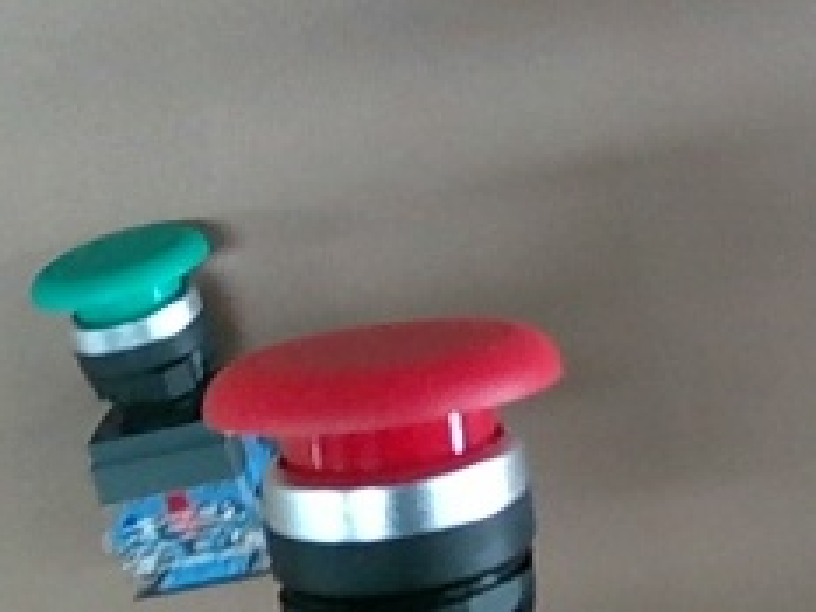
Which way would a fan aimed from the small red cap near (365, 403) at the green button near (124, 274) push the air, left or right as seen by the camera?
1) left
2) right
1
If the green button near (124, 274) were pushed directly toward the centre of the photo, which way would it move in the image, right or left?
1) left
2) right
2
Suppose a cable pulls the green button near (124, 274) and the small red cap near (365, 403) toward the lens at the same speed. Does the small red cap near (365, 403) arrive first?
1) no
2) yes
2
